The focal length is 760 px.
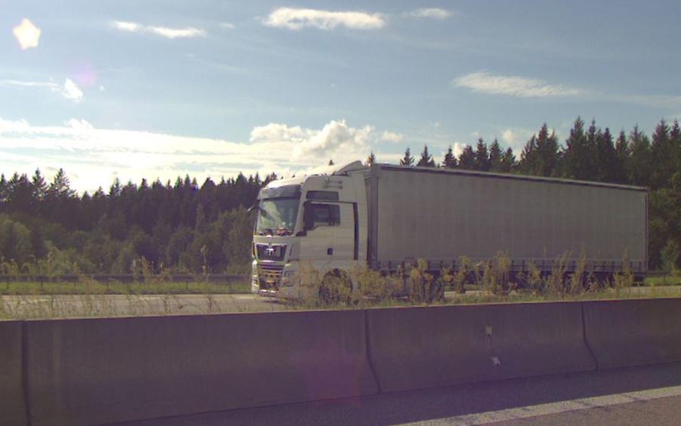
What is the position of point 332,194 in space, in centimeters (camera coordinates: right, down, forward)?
(-27, -52, 2268)

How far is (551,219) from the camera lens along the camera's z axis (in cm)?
2767

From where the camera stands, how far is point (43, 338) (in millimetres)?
5882

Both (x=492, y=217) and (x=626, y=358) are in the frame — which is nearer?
(x=626, y=358)

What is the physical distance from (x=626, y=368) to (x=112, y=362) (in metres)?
6.08

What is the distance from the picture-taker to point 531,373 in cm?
882

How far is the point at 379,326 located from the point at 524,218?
1976 centimetres

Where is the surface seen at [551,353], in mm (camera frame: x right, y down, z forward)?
(2497, 1625, 9491)

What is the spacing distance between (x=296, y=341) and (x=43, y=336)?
8.23 ft

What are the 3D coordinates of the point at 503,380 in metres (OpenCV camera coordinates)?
(1.70, 1.71, 8.27)

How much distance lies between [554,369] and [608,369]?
0.59 metres

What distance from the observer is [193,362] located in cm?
666

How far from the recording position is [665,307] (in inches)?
445

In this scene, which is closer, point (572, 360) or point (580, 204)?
point (572, 360)

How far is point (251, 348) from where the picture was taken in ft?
23.1

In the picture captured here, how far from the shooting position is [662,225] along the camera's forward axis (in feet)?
104

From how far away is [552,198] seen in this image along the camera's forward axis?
27.9 metres

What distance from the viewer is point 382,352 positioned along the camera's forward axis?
26.2ft

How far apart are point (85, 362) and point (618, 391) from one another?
520cm

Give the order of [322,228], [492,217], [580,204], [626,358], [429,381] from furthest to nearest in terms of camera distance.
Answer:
[580,204]
[492,217]
[322,228]
[626,358]
[429,381]

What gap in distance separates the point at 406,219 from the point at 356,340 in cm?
1605

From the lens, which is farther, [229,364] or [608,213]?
[608,213]

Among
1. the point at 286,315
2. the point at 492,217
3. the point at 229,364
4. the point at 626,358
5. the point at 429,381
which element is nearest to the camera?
the point at 229,364
